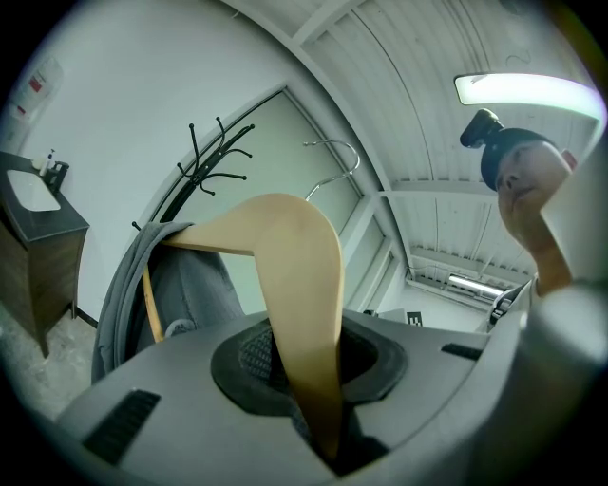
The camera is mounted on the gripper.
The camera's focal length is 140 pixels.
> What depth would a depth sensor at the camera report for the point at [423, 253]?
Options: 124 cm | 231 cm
231 cm
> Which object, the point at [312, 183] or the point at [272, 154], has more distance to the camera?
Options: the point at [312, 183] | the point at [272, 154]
the point at [312, 183]
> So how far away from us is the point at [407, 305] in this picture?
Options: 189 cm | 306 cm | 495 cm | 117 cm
306 cm
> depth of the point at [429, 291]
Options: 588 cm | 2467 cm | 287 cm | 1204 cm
287 cm
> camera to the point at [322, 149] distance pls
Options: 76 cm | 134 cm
134 cm
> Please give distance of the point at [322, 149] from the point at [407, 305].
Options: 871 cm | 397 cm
397 cm
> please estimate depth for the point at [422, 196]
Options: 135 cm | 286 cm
135 cm
